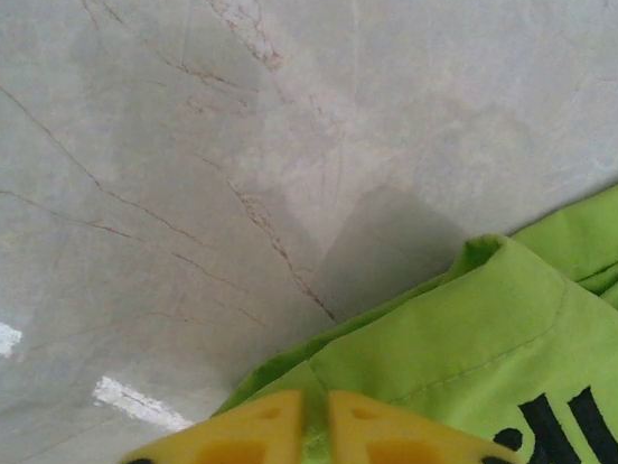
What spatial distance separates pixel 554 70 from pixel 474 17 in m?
0.025

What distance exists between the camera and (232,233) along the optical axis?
0.093m

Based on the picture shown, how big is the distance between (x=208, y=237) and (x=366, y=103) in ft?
0.142

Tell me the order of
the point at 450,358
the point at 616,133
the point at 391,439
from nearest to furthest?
1. the point at 391,439
2. the point at 450,358
3. the point at 616,133

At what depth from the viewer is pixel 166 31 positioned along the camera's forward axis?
0.080 meters

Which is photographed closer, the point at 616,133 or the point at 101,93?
the point at 101,93

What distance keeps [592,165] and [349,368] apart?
0.083 meters

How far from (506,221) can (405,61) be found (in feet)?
0.159

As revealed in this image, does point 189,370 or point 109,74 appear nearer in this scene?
point 109,74

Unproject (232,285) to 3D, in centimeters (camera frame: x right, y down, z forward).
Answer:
(-1.7, 1.2, 9.7)

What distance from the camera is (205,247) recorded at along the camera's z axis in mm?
93

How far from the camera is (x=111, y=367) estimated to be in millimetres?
95

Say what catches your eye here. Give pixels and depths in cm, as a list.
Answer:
- lime green shorts (498, 369): 8.9 cm

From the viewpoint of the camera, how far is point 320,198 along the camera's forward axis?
0.096 m

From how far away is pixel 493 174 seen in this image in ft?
0.349

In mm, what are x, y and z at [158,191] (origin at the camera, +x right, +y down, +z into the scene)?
(-30, -8, 87)

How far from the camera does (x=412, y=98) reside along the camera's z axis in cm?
9.6

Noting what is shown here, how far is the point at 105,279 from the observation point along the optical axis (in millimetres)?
89
